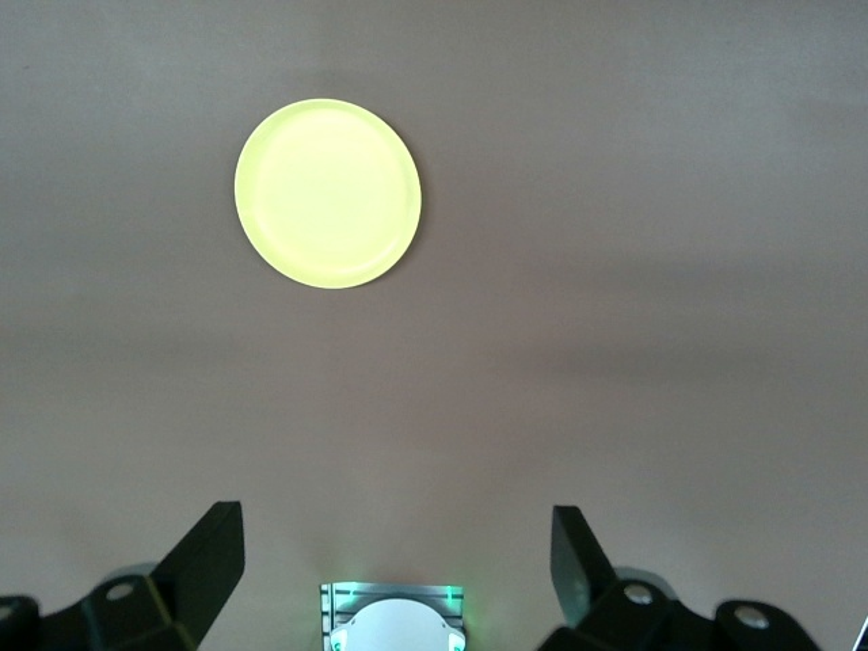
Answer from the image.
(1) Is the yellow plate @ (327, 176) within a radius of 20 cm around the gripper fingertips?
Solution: No
